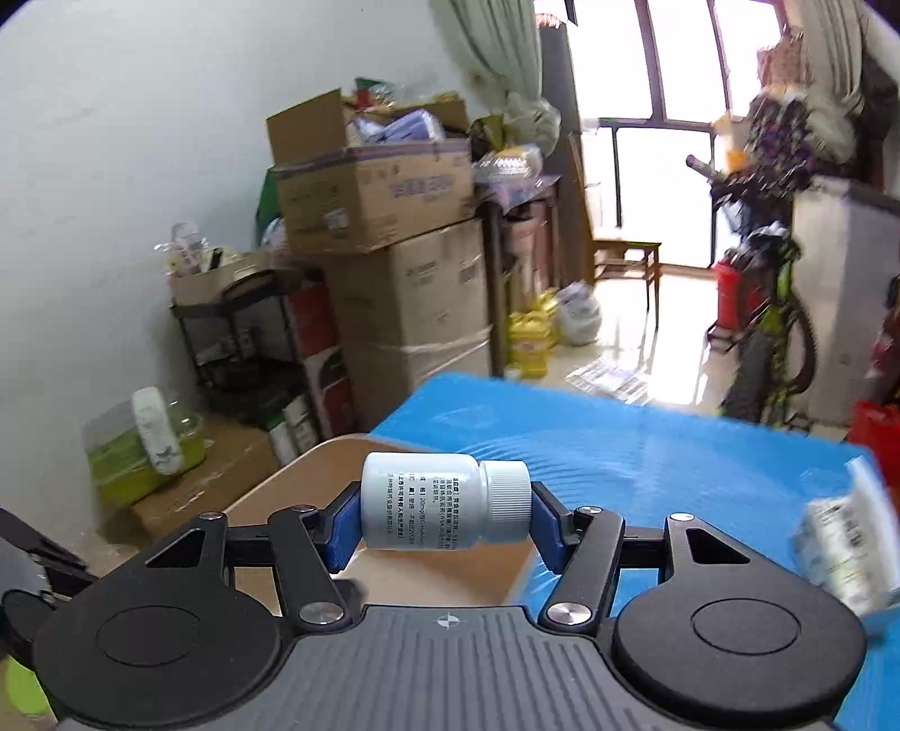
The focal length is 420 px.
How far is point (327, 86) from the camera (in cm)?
137.7
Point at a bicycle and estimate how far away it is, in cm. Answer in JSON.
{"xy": [760, 392], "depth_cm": 53.5}
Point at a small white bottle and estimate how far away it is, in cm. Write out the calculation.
Location: (420, 501)
Opposite edges: (361, 501), (530, 501)
Apparent size = 530 - 361 = 169 px
Actual size ≈ 4.8 cm
Depth = focal length * actual size / apparent size = 420 * 4.8 / 169 = 11.9 cm
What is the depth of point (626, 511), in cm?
38.7
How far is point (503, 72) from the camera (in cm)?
147.8
